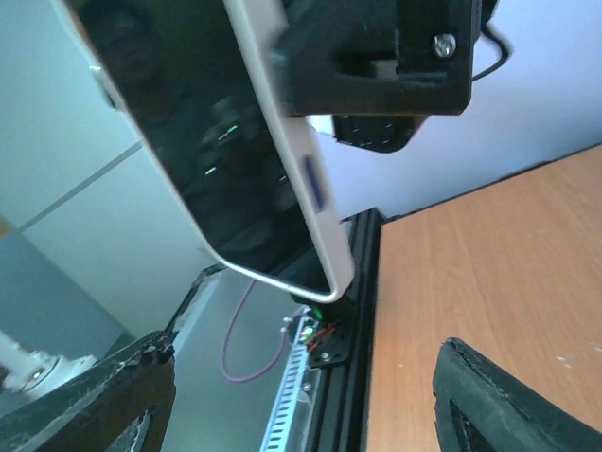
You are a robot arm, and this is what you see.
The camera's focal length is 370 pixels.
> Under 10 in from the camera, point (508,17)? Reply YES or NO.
NO
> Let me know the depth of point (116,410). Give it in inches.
2.6 in
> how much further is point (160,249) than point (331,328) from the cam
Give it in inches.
25.6 in
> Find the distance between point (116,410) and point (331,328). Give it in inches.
21.0 in
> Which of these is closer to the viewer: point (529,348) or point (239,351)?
Point (529,348)
